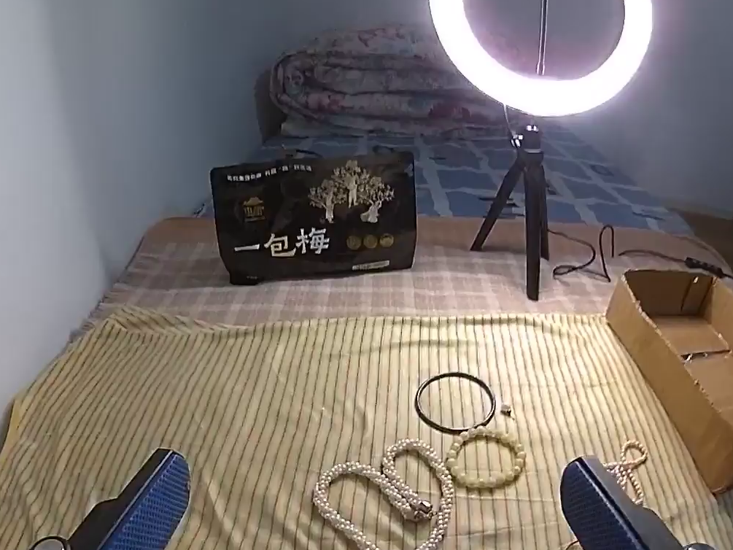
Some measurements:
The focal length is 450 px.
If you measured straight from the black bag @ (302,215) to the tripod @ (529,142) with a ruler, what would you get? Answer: The distance is about 27.8 cm.
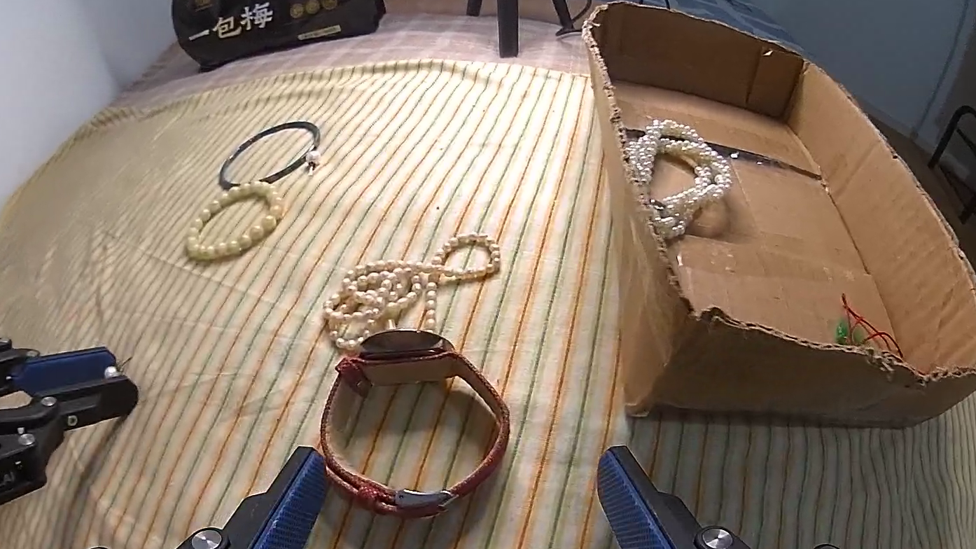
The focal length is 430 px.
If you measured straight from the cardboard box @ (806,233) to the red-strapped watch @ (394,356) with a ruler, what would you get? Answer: The distance is about 21.7 cm.
